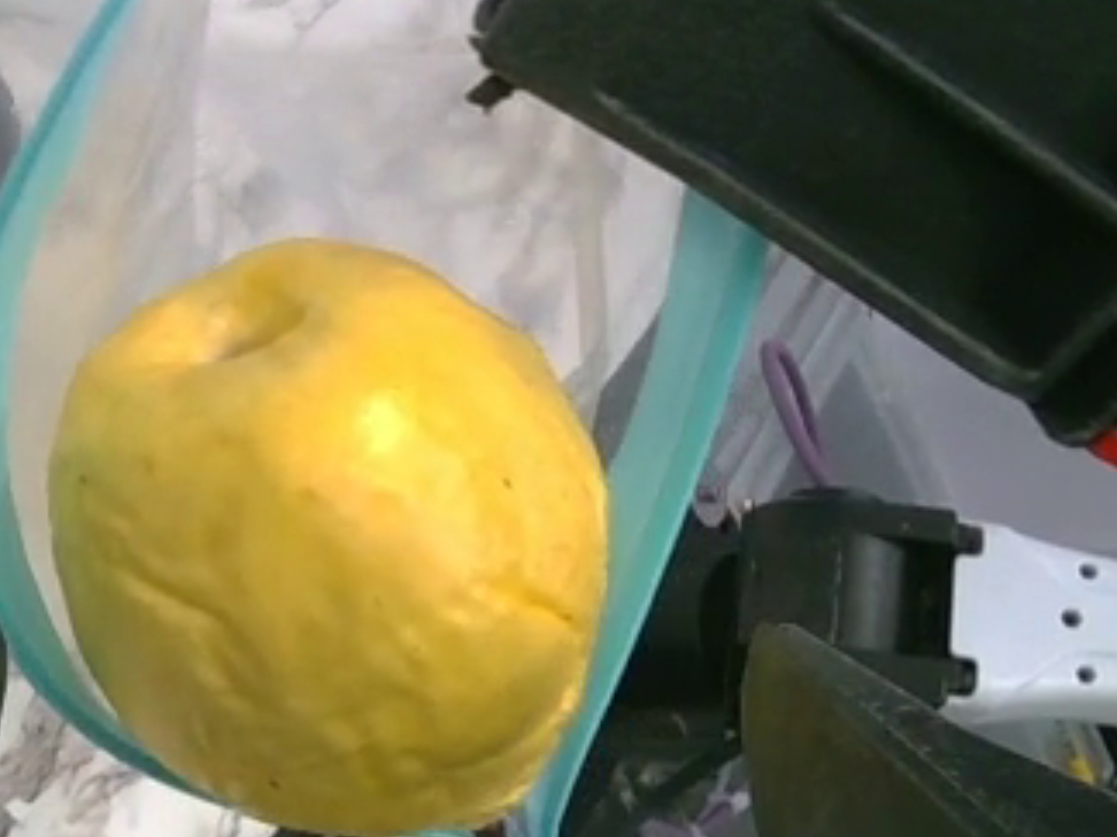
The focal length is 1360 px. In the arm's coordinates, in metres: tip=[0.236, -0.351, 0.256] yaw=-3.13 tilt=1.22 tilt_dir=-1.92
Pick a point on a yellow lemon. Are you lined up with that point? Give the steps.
Yellow lemon: at (329, 535)
Where the gripper would land, going straight down: (358, 658)
Error right in the image ≈ -0.007 m
Error up in the image ≈ 0.012 m
Image right, in the arm's axes = (cos(yaw), sin(yaw)) = (cos(-3.13), sin(-3.13)) = (-1.000, -0.012)
Image up, in the arm's axes = (-sin(yaw), cos(yaw)) = (0.012, -1.000)
Move = error right × image right + error up × image up = -0.007 × (-1.000, -0.012) + 0.012 × (0.012, -1.000) = (0.007, -0.012) m
Goal = tip + move = (0.236, -0.351) + (0.007, -0.012) = (0.243, -0.363) m
Length of the move = √(0.007² + (-0.012)²) = 0.014 m
Lined up (within 0.02 m)? 0.014 < 0.02, so yes
